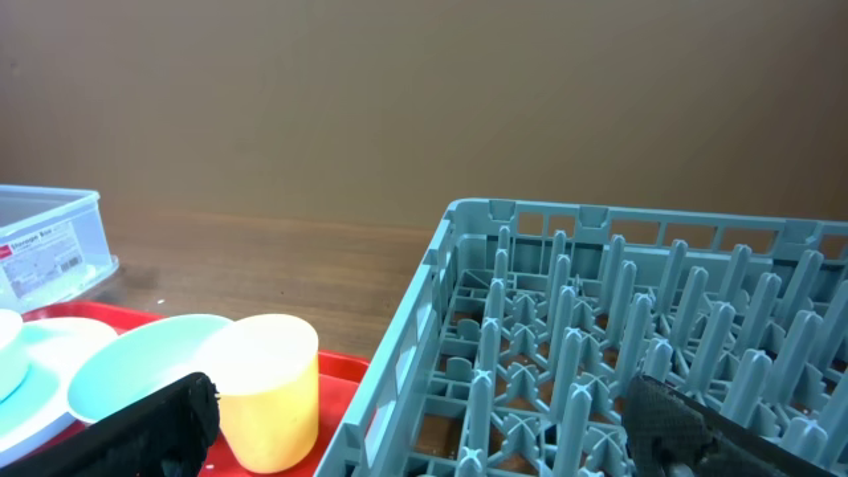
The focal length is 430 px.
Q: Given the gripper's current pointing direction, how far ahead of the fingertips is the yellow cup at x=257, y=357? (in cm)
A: 14 cm
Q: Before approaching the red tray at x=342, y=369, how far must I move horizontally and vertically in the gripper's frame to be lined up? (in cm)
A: Left 7 cm and down 19 cm
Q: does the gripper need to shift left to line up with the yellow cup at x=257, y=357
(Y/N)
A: Y
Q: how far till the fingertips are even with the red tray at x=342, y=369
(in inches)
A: 9 in
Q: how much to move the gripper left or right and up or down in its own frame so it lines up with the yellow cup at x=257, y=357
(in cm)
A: Left 10 cm and down 11 cm
